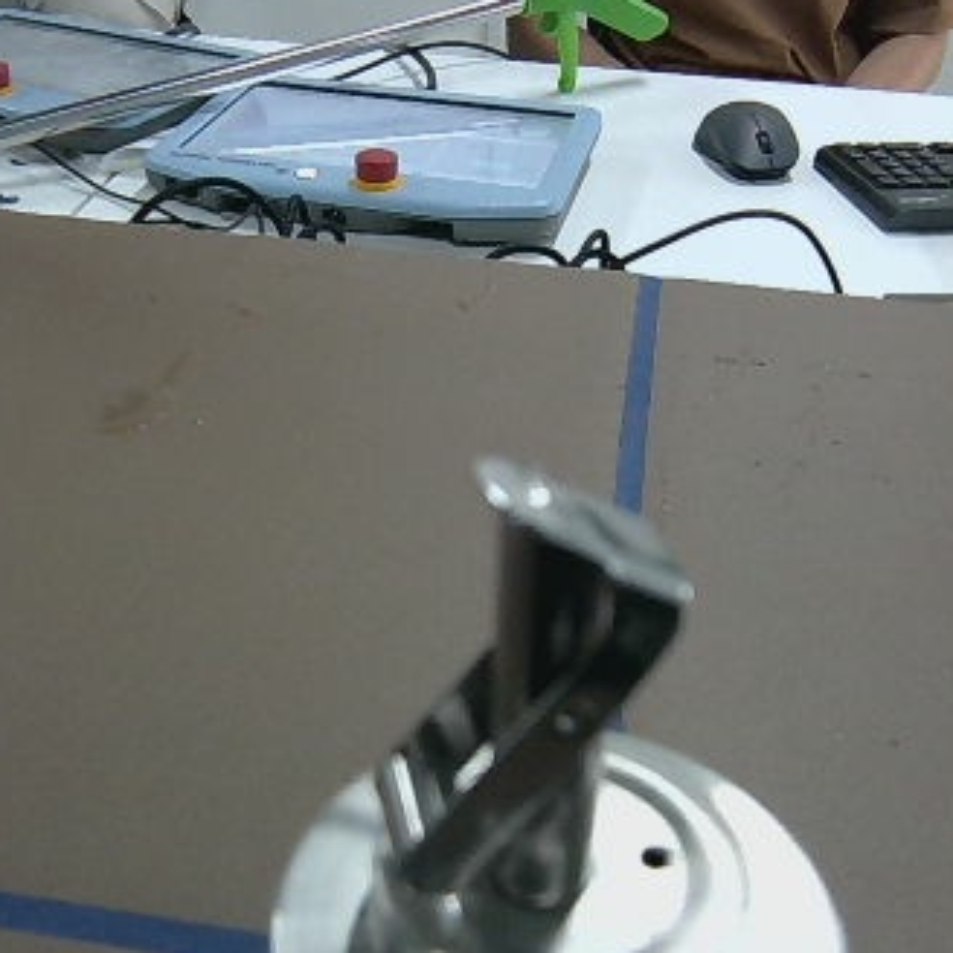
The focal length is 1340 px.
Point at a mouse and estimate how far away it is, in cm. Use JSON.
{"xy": [742, 138], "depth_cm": 103.3}
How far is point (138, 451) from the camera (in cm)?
48.8
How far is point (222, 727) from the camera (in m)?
0.373
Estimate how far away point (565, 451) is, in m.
0.500
